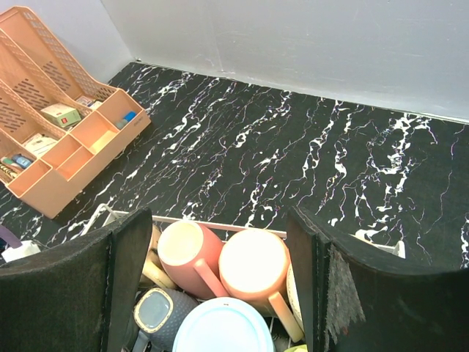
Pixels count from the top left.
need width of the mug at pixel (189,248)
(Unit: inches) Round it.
Approximately 3 in
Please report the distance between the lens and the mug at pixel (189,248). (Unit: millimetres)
Approximately 330 mm
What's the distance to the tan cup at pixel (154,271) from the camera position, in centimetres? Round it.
Approximately 37 cm
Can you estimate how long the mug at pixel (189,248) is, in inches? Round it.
Approximately 4 in
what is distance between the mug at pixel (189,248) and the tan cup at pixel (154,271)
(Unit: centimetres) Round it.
Approximately 7 cm
